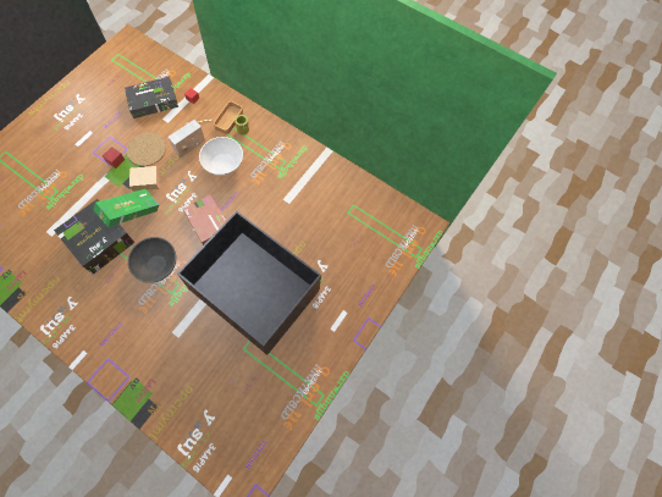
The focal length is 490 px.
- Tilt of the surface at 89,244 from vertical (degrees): 90
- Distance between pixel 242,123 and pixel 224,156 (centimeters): 9
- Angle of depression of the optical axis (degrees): 69
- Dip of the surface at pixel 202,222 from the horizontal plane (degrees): 0
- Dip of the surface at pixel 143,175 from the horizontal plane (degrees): 0
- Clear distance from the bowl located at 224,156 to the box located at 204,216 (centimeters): 4
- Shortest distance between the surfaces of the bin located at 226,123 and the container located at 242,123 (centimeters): 1
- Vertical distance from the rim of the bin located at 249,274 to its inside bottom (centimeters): 11
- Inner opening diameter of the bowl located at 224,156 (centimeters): 10
